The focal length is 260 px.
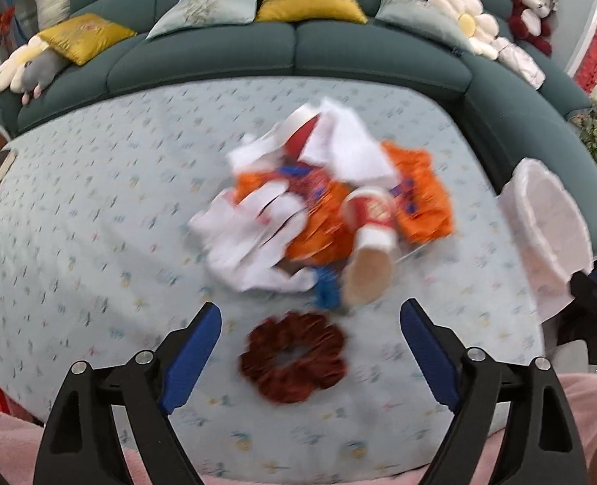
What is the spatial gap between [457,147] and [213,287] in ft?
1.350

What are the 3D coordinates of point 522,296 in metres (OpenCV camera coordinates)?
(0.284, 0.074, 0.234)

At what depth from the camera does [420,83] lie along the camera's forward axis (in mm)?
742

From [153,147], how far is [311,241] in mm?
274

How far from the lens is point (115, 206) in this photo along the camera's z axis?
0.267 meters

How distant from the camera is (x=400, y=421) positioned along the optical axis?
179 millimetres

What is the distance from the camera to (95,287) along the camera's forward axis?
21.9 centimetres

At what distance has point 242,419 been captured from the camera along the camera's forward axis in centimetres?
17.8

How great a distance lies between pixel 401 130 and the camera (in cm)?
35.7

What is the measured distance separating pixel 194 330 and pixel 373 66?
3.010 ft

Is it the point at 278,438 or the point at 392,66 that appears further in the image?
the point at 392,66

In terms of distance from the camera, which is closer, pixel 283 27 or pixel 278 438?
pixel 278 438

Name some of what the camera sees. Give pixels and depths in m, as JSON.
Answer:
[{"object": "dark red scrunchie", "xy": [293, 364], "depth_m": 0.189}, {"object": "worktop", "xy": [97, 218], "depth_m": 0.258}, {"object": "red paper cup", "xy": [371, 235], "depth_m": 0.164}]

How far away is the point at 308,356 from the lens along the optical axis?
19.3 cm

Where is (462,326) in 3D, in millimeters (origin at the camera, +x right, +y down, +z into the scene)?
(168, 90, 221)

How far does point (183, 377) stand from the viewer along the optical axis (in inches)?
3.05

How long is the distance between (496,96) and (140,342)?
1.143 metres
